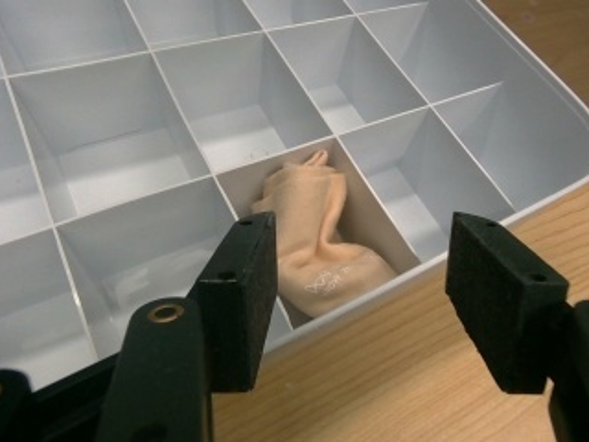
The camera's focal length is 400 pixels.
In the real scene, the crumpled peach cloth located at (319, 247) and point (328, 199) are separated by 1.0 inches, point to point.
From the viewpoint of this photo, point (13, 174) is 8.7 inches away.
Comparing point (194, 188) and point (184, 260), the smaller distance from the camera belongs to point (194, 188).
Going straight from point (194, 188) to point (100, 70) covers 3.2 inches.
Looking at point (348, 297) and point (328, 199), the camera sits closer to point (348, 297).
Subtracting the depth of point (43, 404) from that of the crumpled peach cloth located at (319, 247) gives 4.7 inches.
